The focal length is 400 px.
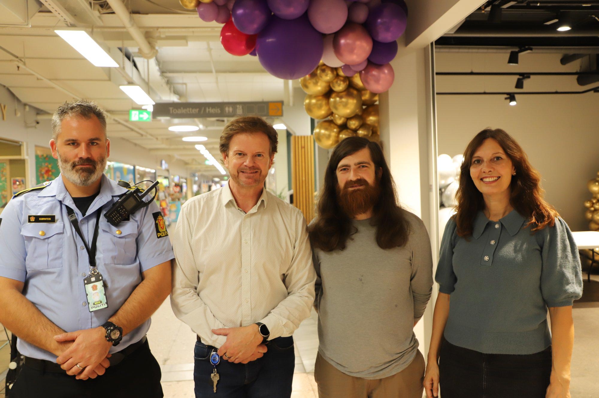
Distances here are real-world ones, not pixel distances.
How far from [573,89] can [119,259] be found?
32.8 feet

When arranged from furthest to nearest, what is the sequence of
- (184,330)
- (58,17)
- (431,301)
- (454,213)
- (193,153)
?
(193,153) → (184,330) → (58,17) → (431,301) → (454,213)

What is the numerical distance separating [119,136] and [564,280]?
13.0 m

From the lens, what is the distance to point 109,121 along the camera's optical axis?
32.7 ft

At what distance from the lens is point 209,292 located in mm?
1692

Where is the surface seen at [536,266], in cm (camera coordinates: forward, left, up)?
(156, -93, -27)

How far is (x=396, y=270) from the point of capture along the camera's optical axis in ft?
5.57

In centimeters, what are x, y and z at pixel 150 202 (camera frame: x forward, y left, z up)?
(181, 68, -2)

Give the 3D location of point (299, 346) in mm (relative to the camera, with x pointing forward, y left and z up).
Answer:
(4281, 2, -1595)

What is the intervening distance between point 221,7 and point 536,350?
111 inches

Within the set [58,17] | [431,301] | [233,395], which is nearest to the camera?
[233,395]

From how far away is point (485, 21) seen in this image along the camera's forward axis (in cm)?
563

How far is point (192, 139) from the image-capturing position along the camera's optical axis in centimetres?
1114

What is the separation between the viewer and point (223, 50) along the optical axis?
7.39 m

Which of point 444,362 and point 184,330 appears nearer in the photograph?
point 444,362

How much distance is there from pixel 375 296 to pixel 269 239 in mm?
513

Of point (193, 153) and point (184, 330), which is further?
point (193, 153)

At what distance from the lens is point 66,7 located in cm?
406

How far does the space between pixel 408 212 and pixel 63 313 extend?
152cm

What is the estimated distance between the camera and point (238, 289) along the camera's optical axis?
1684mm

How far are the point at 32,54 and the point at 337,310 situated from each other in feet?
18.7

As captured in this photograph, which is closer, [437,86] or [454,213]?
[454,213]

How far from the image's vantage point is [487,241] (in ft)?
5.44
